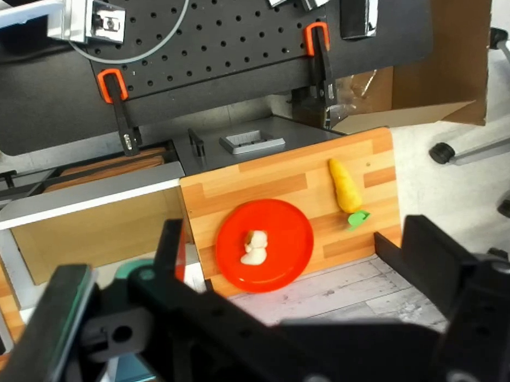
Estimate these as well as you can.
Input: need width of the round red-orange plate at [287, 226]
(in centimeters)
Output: Approx. 18.1 cm.
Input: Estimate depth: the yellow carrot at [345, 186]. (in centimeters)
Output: Approx. 70.4 cm.
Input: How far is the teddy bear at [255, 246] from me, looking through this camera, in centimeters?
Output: Approx. 72.4 cm.
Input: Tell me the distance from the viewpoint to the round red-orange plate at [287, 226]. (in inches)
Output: Approx. 29.0 in.
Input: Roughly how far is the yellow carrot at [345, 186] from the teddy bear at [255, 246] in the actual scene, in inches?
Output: Approx. 7.6 in.
